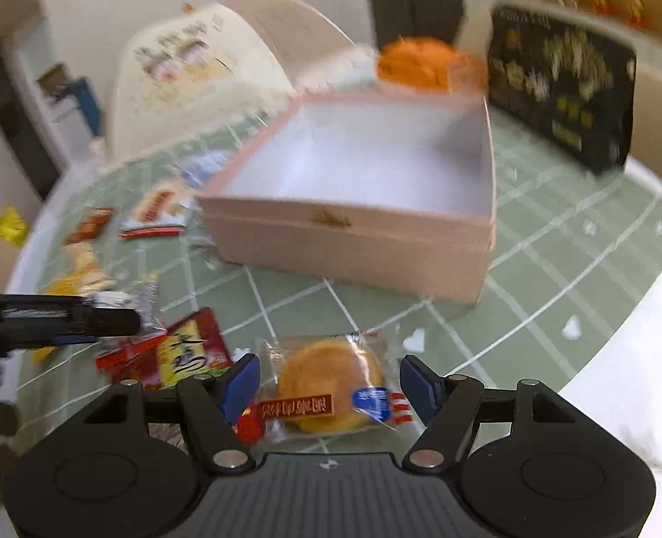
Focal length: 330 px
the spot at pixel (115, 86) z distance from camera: 46 cm.
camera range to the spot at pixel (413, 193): 28 cm.
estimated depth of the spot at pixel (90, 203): 43 cm.
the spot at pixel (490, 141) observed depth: 20 cm.
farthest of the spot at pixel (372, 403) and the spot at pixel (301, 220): The spot at pixel (301, 220).
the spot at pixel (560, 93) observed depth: 27 cm.
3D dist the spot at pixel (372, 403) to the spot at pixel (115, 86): 66 cm.
